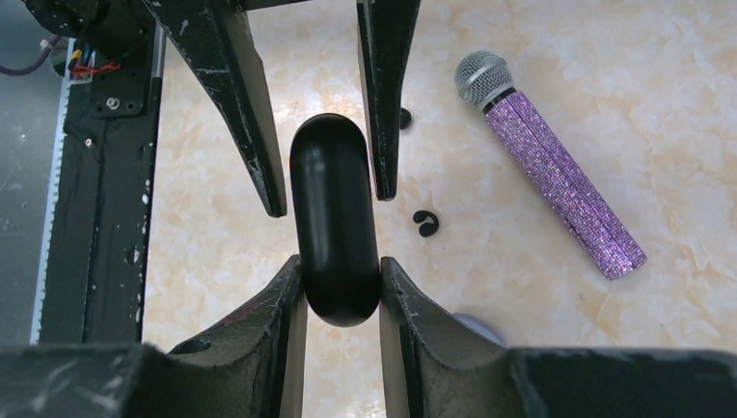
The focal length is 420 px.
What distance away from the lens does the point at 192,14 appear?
0.100 metres

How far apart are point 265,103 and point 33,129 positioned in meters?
0.513

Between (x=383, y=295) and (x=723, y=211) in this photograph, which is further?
(x=723, y=211)

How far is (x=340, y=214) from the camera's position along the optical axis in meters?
0.121

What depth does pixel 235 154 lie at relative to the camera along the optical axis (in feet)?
1.483

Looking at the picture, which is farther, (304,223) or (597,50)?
(597,50)

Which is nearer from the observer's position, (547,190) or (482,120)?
(547,190)

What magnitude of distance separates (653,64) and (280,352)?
0.472m

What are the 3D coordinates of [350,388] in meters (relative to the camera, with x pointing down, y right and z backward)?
(0.171, -0.017, -0.396)

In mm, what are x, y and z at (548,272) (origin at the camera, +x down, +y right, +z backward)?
(59, 166, -390)

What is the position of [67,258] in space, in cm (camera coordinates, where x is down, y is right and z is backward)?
(5.5, -33.7, -45.2)

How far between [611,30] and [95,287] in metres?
0.603

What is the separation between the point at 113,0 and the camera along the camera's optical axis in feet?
1.414

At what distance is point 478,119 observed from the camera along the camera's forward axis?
422mm

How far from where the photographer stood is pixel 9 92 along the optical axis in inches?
19.74

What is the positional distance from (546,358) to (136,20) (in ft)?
1.870

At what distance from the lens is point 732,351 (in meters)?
0.360

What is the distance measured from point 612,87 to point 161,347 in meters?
0.524

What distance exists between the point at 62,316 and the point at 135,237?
0.115m

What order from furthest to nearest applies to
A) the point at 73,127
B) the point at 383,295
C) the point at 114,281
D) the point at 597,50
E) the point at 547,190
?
the point at 73,127, the point at 114,281, the point at 597,50, the point at 547,190, the point at 383,295

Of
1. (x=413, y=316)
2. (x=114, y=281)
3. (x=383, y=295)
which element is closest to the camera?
(x=413, y=316)

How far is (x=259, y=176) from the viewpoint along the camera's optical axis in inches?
5.10

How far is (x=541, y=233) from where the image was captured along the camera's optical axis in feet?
1.299
